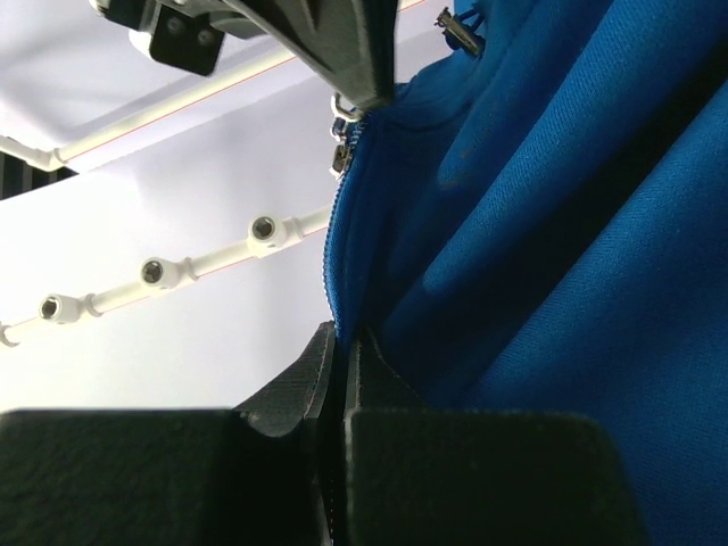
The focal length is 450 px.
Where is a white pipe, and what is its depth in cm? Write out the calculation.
Location: (271, 233)
Edges: (158, 259), (170, 291)
Apparent size = √((170 - 158)² + (291 - 259)²) = 34 px
Actual size ≈ 4.2 cm
Distance from the camera = focal length × actual size / apparent size = 450 × 4.2 / 34 = 55.6 cm
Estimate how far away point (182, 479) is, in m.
0.03
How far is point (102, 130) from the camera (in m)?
0.84
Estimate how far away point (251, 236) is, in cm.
53.2
